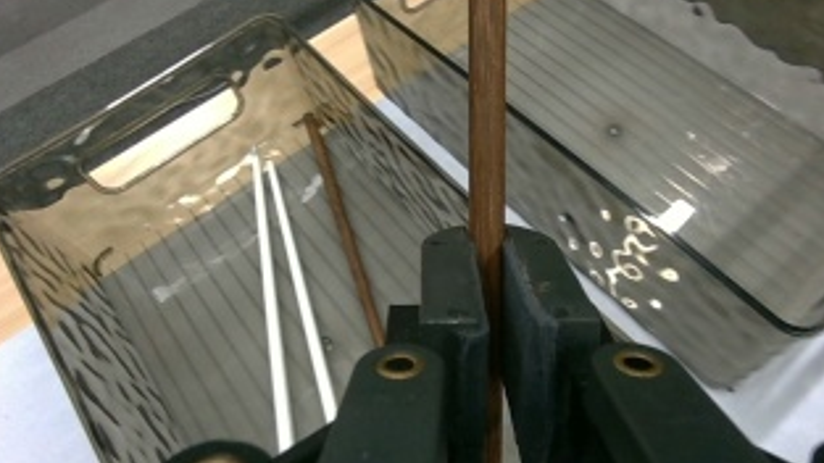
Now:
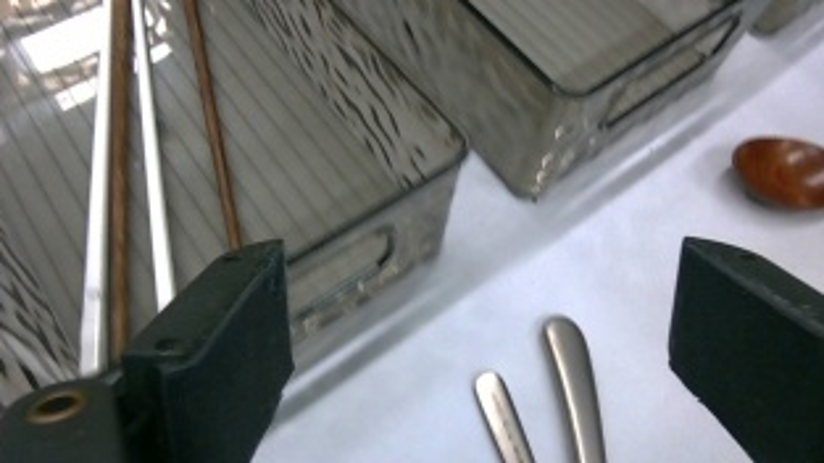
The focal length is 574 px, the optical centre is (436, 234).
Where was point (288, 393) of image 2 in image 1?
out of view
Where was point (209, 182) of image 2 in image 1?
hidden
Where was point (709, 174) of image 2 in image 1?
out of view
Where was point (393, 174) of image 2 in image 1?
hidden
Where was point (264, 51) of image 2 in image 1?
[413, 241]
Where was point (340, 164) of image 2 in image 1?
hidden
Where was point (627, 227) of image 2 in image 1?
out of view
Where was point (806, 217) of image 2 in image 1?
out of view
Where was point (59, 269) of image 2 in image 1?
out of view
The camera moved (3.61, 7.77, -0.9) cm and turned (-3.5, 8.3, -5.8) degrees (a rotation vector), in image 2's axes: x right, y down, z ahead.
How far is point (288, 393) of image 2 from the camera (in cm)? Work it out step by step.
Same point in image 1: out of view, so can't triangulate
Estimated depth ≈ 22.5 cm
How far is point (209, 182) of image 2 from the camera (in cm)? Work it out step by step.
Same point in image 1: hidden, so can't triangulate
Estimated depth ≈ 26.0 cm
